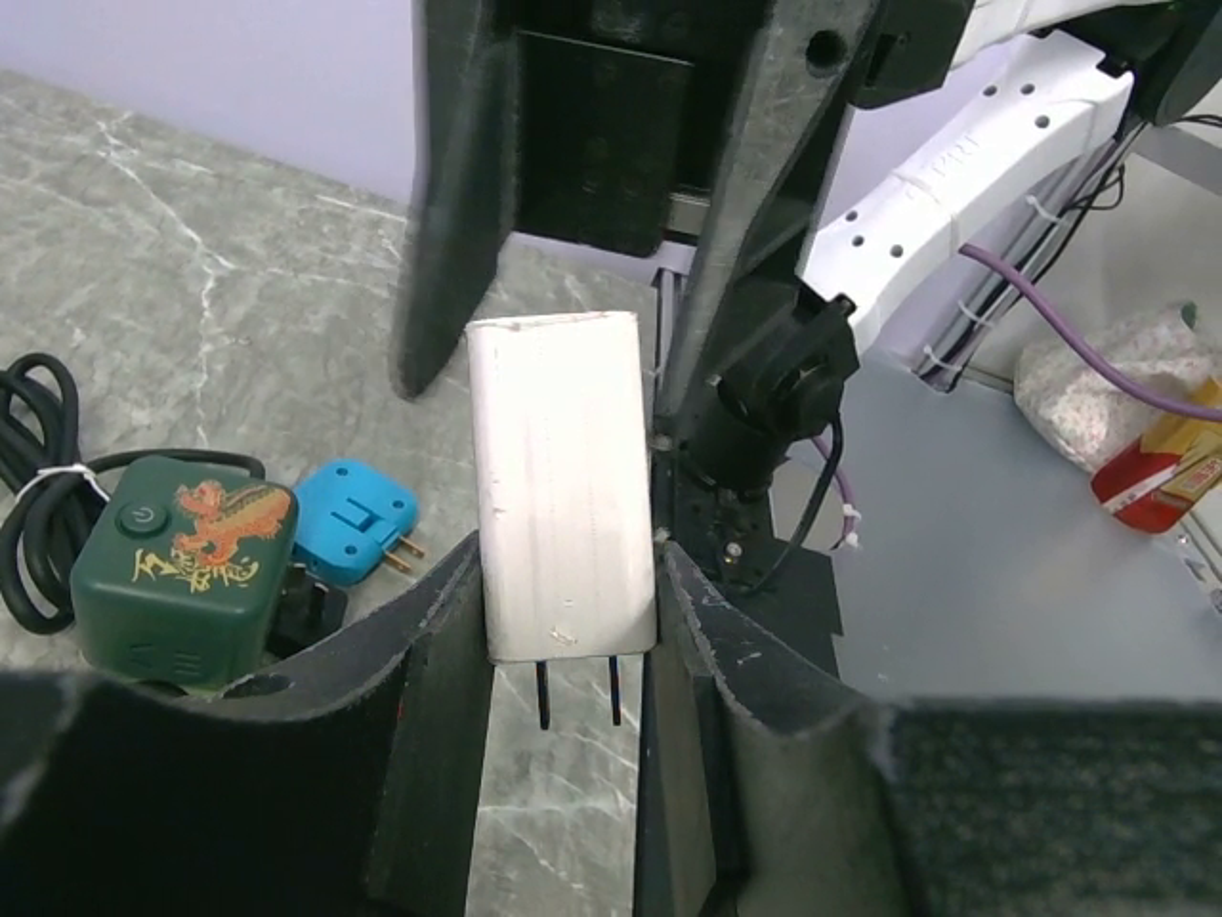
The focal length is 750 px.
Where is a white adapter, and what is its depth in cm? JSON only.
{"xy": [562, 457], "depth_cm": 11.8}
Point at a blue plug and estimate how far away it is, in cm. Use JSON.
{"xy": [354, 514], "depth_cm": 38.1}
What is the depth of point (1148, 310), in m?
0.72
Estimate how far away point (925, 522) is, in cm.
56.9
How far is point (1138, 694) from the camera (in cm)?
50.7
